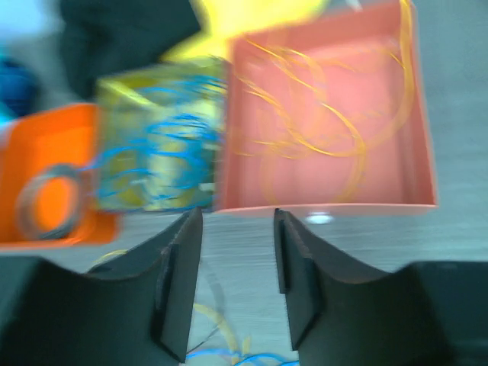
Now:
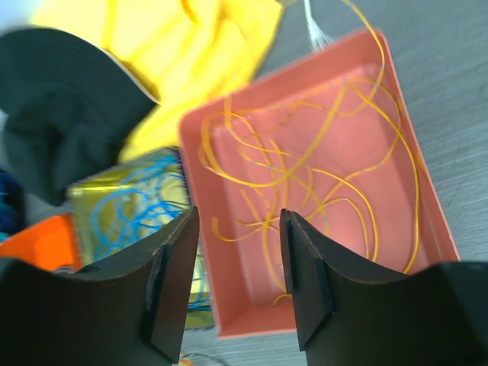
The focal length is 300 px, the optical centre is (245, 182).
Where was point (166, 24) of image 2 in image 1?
out of view
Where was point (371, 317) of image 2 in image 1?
on the gripper
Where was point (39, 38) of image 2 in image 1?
out of view
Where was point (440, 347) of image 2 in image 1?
on the gripper
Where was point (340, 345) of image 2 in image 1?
on the gripper
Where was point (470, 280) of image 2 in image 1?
on the gripper
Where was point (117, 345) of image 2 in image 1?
on the gripper
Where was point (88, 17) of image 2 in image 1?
out of view
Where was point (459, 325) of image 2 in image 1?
on the gripper
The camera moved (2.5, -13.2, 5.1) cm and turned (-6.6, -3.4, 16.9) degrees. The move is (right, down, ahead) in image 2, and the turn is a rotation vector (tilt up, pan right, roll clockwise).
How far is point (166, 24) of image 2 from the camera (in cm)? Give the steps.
Match in image 1: out of view, so can't triangulate
Depth by eye: about 27.8 cm
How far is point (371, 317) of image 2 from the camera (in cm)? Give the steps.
Match in image 1: it moves with the camera, so can't triangulate
Depth by eye: about 5.3 cm
